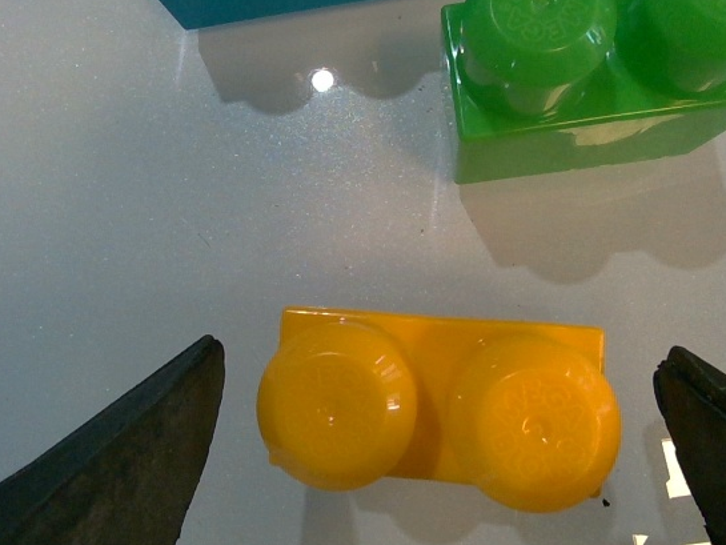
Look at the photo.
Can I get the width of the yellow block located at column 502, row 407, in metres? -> About 0.029 m across.
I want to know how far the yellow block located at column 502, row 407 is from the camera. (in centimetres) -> Somewhere near 7.8 cm.
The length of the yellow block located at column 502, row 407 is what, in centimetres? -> close to 5.5 cm
